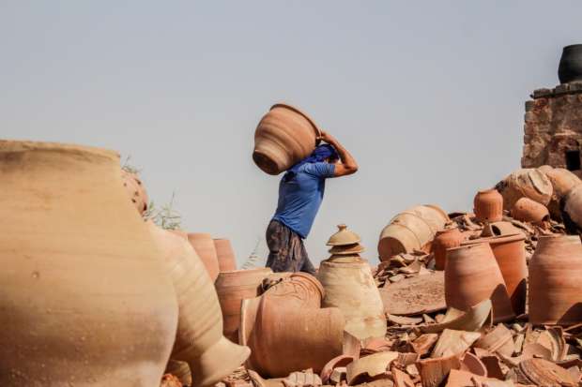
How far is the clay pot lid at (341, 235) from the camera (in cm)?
674.6
